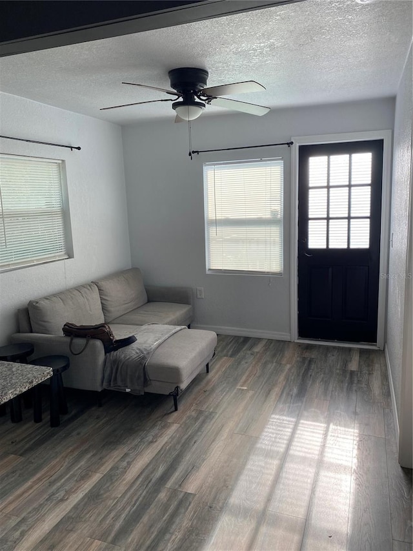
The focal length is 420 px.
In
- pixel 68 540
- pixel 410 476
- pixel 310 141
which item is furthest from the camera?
pixel 310 141

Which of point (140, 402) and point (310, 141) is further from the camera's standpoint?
point (310, 141)

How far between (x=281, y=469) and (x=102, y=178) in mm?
3520

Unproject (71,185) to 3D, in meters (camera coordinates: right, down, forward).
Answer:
(-1.36, -0.90, 4.19)

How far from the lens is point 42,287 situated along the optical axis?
3859 mm

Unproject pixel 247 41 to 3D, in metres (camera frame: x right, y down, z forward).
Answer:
(0.24, -1.36, 2.42)

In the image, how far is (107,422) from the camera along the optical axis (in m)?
3.08

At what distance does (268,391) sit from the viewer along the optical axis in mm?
3508

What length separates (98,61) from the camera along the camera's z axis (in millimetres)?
2684

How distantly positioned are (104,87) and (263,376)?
2795 mm

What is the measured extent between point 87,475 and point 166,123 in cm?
373

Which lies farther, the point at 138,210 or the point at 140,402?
the point at 138,210

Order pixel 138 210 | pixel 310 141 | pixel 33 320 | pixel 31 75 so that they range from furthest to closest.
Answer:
pixel 138 210, pixel 310 141, pixel 33 320, pixel 31 75

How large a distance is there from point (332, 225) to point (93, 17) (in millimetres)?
3355

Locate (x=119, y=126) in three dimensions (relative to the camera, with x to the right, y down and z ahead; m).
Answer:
(-1.03, -1.76, 4.94)

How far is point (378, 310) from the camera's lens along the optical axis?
14.0ft

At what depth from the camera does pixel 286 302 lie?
464 cm

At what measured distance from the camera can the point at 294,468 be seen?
2.49 meters

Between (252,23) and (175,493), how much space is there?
2.56 metres

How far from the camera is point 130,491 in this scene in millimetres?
2314

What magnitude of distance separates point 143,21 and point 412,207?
175 cm

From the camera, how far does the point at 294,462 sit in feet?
8.37

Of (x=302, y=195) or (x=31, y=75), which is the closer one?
(x=31, y=75)
